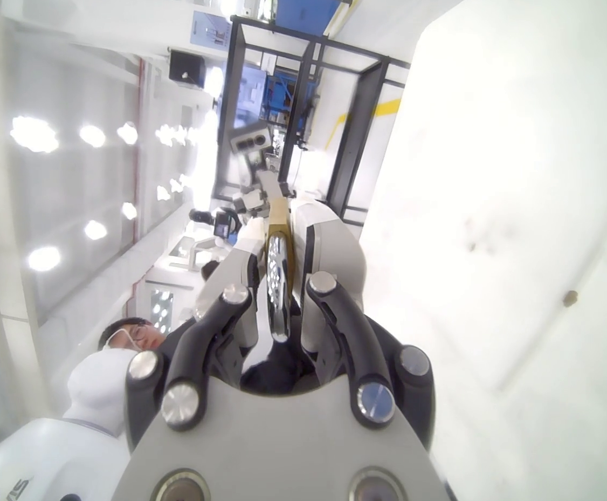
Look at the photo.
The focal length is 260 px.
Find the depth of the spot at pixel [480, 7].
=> 12.7in.
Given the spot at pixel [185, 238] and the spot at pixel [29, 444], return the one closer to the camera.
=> The spot at pixel [29, 444].
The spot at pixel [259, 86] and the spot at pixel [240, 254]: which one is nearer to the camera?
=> The spot at pixel [240, 254].
